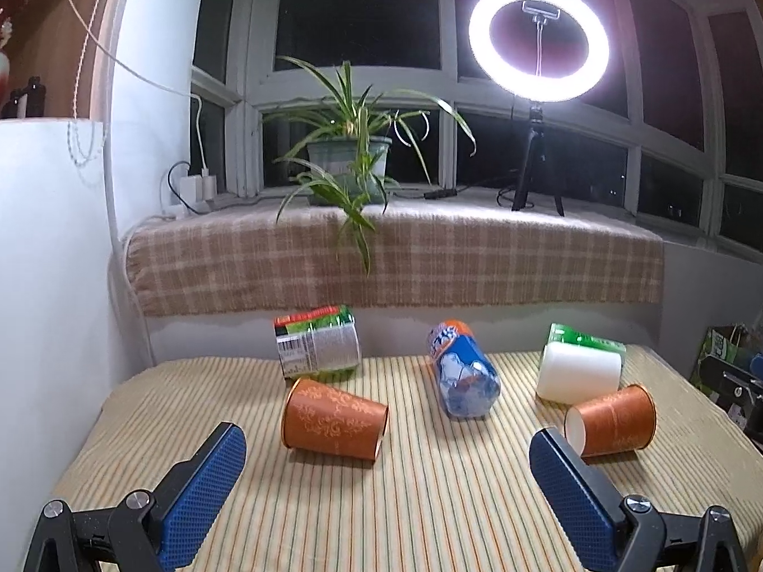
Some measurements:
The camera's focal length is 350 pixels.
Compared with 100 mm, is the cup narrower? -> Yes.
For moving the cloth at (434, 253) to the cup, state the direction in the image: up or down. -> Down.
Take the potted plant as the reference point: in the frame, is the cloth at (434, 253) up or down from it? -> Down.
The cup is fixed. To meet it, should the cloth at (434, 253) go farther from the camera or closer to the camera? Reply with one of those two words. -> Closer.
